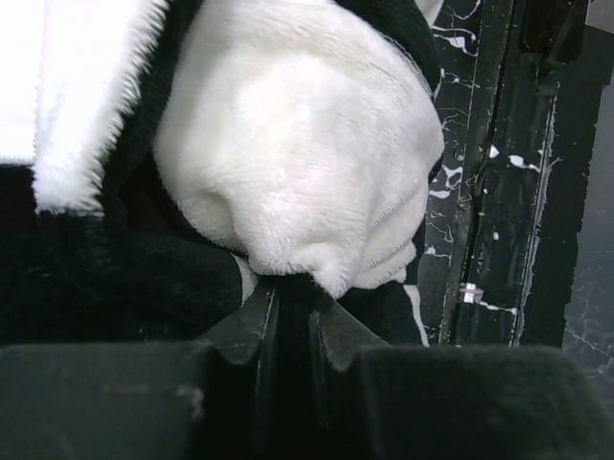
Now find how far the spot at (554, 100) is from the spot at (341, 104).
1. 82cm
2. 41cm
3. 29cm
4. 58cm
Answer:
2. 41cm
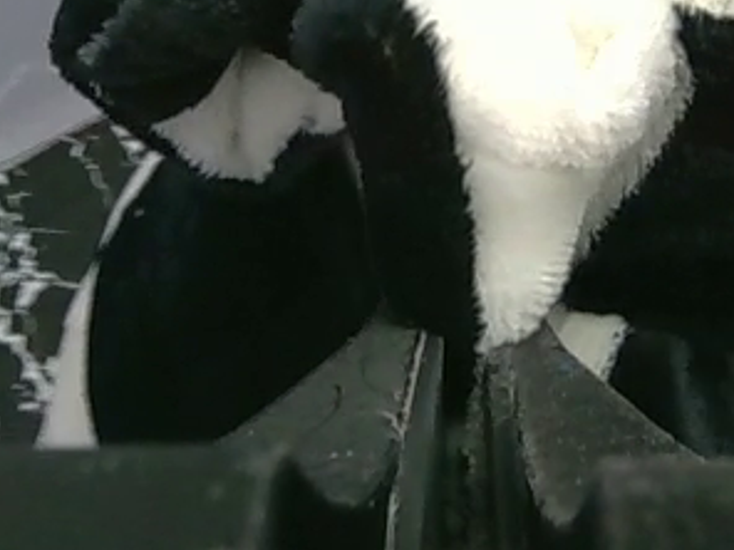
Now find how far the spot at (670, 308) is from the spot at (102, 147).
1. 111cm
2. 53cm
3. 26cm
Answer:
2. 53cm
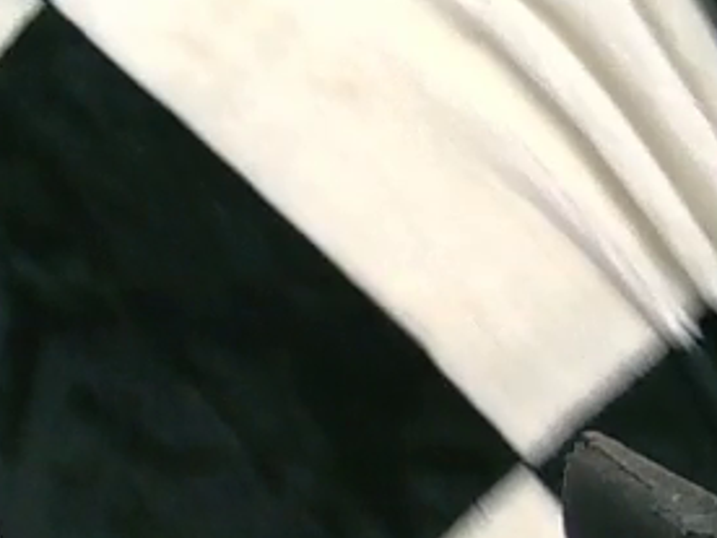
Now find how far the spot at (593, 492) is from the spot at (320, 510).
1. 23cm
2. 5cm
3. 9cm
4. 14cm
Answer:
4. 14cm
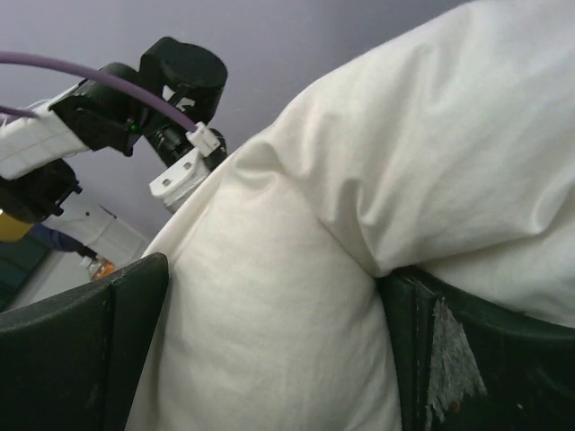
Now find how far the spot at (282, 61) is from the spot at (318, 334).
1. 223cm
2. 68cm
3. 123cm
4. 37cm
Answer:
2. 68cm
